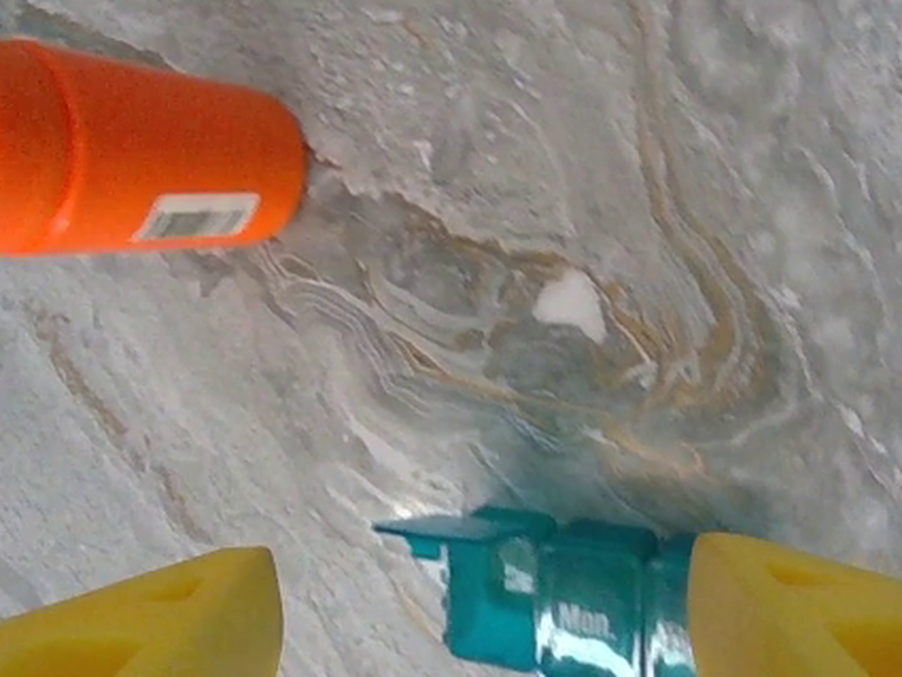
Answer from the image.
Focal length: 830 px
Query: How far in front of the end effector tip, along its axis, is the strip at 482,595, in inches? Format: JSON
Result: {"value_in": 3.4}
